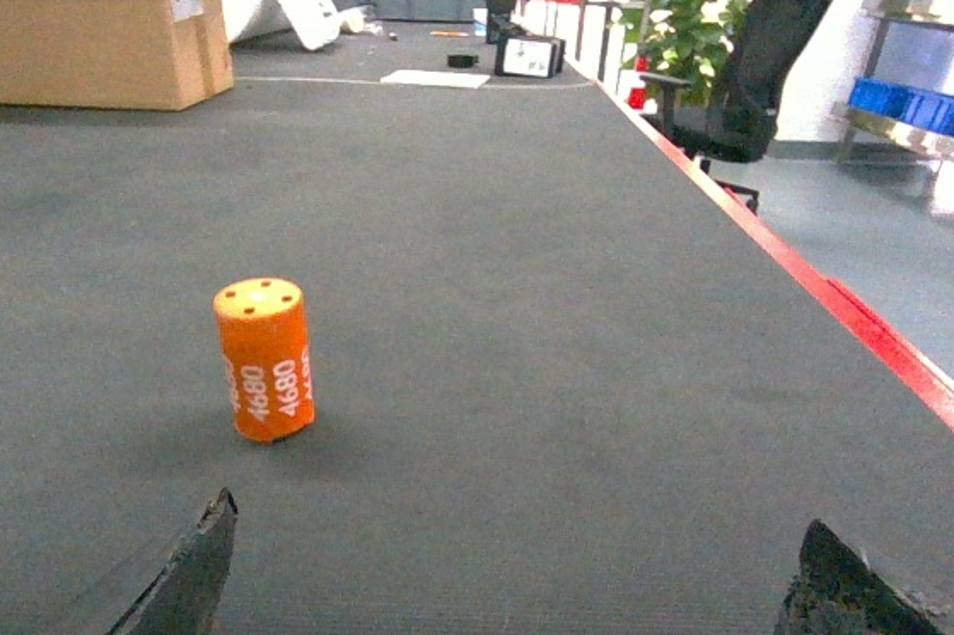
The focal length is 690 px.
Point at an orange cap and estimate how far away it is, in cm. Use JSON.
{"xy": [260, 311], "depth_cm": 34.6}
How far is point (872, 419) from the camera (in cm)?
41.9
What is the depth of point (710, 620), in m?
0.296
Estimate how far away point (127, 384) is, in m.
0.431
